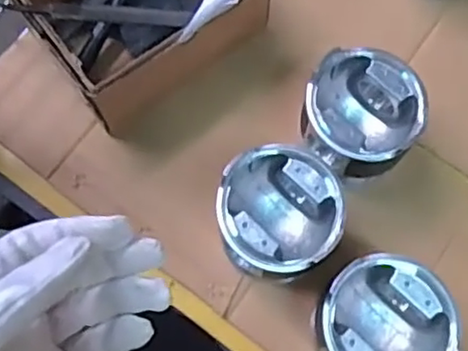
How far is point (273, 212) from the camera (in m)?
0.475
